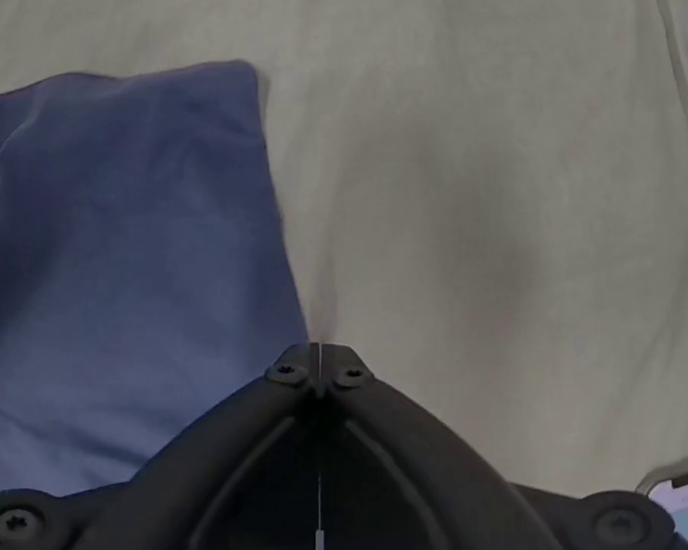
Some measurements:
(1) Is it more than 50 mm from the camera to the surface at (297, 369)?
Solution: yes
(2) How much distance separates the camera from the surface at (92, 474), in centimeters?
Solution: 14.3 cm
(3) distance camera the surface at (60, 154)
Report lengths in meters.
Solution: 0.163 m
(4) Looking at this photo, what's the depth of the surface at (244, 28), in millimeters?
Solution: 200 mm
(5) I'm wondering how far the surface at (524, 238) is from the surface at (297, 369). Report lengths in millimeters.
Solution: 125 mm
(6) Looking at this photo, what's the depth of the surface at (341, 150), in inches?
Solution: 7.3 in
